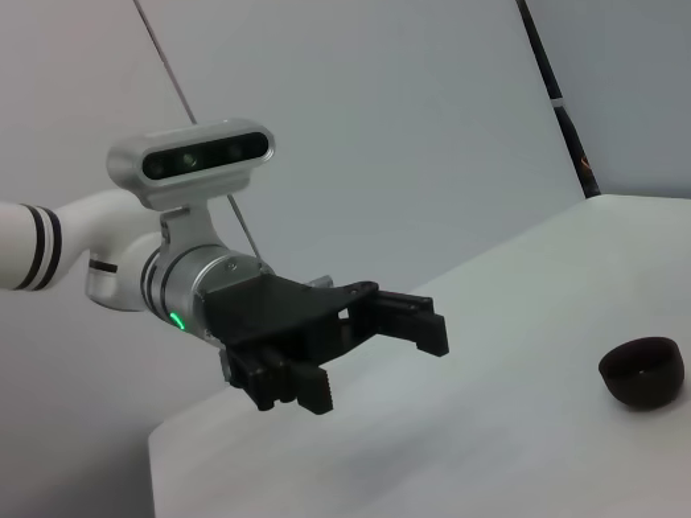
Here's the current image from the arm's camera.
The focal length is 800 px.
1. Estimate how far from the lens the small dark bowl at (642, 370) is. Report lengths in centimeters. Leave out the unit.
51.3
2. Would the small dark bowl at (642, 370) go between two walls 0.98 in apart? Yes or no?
No.
